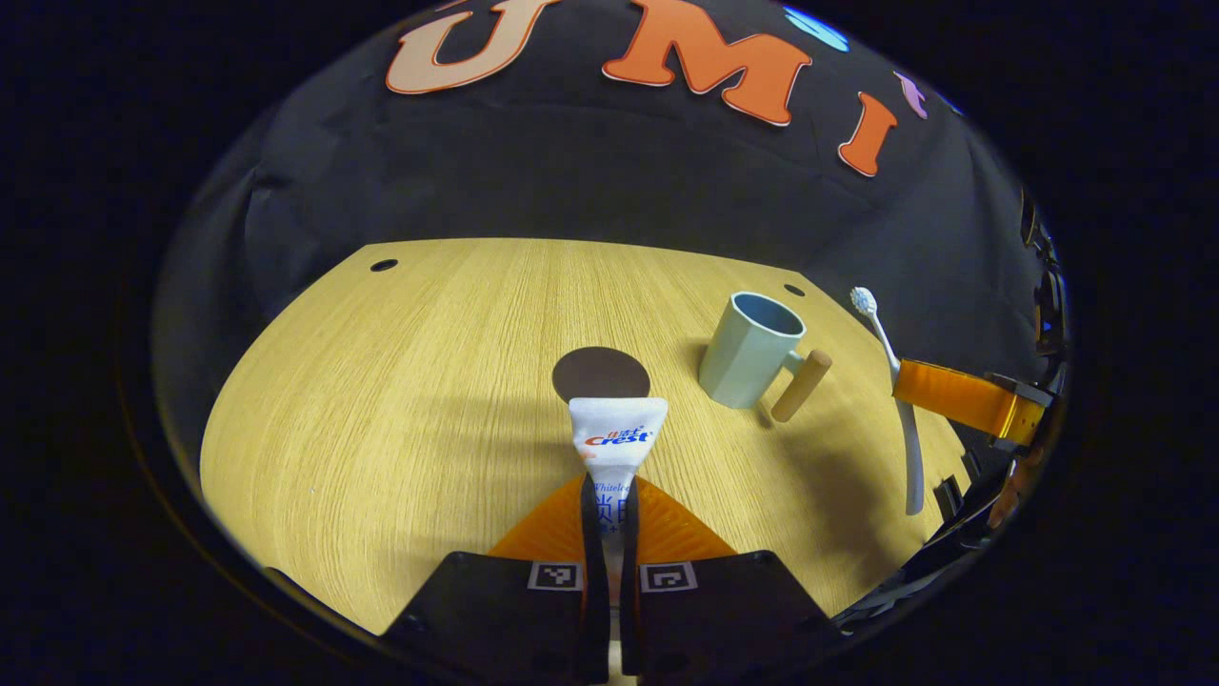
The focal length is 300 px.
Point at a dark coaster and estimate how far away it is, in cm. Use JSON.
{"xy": [600, 374], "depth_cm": 31.4}
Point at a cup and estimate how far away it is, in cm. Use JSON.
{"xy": [749, 349], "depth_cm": 26.0}
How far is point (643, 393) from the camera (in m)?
0.30
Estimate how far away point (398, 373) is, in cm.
26.0
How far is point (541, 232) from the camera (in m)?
0.55
